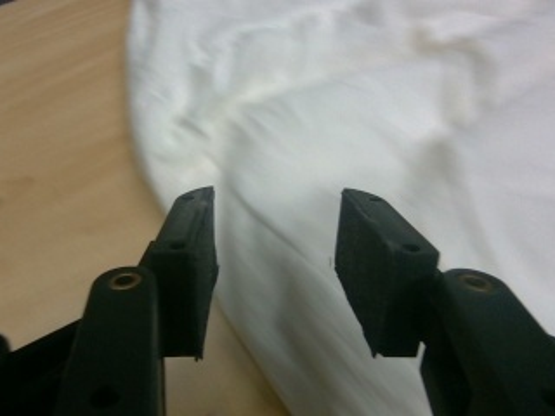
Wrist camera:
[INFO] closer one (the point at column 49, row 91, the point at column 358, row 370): The point at column 358, row 370
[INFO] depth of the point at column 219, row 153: 8 inches
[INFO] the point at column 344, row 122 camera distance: 9 inches
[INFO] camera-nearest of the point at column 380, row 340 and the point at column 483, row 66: The point at column 380, row 340
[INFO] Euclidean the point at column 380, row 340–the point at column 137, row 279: 2 inches
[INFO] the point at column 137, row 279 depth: 3 inches
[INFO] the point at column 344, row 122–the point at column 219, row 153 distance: 3 inches
